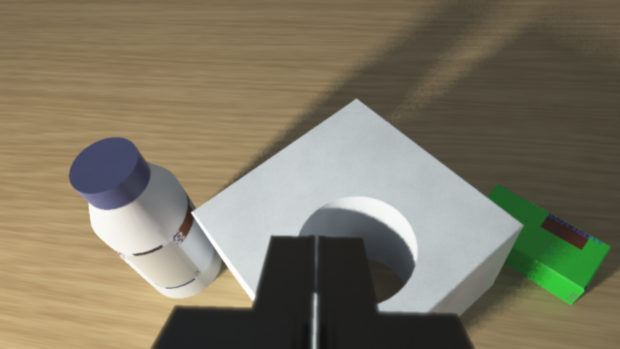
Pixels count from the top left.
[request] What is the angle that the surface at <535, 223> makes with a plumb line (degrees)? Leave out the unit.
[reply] 90
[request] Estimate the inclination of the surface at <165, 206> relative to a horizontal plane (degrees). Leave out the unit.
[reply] 65
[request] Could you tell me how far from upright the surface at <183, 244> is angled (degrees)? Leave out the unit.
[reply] 0
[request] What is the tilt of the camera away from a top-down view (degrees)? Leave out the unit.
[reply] 36
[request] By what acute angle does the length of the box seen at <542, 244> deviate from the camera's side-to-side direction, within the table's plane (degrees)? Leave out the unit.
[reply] 43
